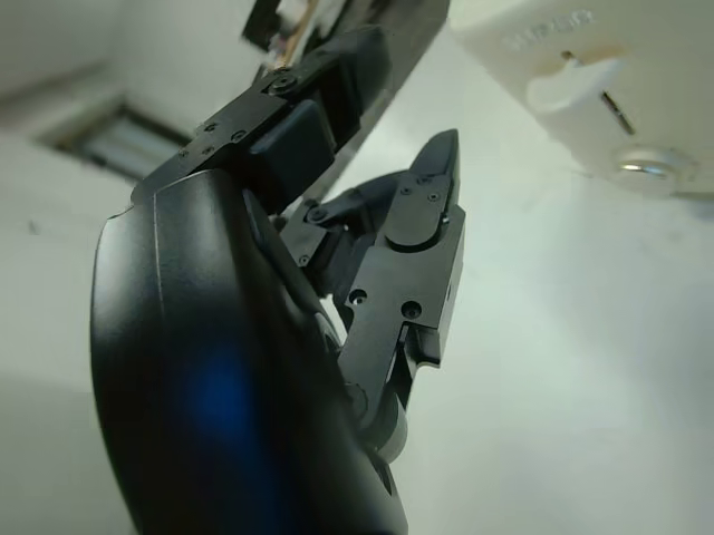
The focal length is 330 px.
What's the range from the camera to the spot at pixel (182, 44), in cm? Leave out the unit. 306.5
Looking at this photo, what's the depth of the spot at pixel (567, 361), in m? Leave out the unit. 0.215
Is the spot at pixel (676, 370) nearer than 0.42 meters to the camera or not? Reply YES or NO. YES
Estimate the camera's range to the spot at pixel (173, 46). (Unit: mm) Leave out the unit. 3078
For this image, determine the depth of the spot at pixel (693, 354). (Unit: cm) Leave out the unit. 16.9
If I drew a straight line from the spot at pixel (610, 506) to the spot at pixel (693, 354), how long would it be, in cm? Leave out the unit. 9.2
